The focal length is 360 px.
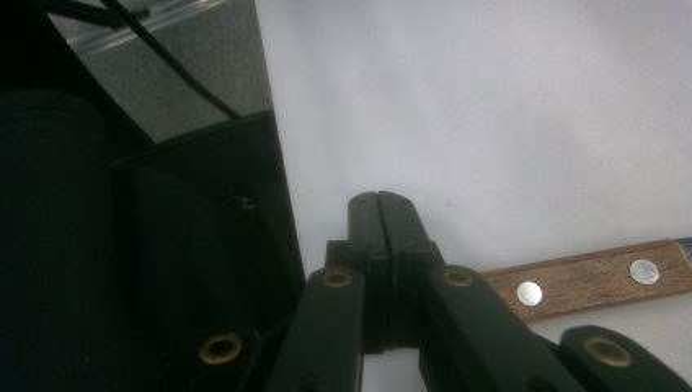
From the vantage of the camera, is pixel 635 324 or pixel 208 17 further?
pixel 208 17

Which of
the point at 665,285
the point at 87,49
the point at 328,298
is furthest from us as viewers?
the point at 87,49

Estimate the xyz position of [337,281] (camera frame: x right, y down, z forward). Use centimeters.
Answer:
(-0.2, 1.7, 6.9)

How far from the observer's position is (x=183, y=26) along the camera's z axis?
104.5cm

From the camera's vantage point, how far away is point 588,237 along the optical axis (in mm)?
101

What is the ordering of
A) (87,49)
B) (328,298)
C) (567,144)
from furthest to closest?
(87,49) > (567,144) > (328,298)

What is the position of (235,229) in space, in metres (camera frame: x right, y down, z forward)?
(-0.055, 0.017, 0.177)

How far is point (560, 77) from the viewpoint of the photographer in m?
0.117

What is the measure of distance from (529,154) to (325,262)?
7.6cm

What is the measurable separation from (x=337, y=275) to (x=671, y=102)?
0.117m

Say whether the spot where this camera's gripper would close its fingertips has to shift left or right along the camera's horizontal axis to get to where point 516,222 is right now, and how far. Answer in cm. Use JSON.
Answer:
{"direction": "right", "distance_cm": 4.2}

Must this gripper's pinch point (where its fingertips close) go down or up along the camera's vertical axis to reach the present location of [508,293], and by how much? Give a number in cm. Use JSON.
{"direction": "down", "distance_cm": 1.8}

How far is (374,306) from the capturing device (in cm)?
7.5

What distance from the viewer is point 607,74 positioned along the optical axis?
0.114 metres

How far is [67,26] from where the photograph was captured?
1185 millimetres

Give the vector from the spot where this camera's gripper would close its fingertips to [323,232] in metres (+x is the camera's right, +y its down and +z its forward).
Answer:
(-0.016, 0.005, 0.004)

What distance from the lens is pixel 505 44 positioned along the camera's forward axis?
0.124 metres

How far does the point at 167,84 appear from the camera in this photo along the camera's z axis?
1.031 metres

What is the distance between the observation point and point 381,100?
127mm

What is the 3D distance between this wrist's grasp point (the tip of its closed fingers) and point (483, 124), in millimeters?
48

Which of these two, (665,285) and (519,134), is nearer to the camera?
(665,285)

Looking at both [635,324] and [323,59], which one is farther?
[323,59]

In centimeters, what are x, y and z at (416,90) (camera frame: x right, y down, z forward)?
(2.5, -3.7, 12.5)

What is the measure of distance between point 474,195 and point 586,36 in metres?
0.068

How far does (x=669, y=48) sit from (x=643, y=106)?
0.023 m

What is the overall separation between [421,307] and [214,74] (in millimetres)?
1045

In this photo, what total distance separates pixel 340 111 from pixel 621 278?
0.314 feet
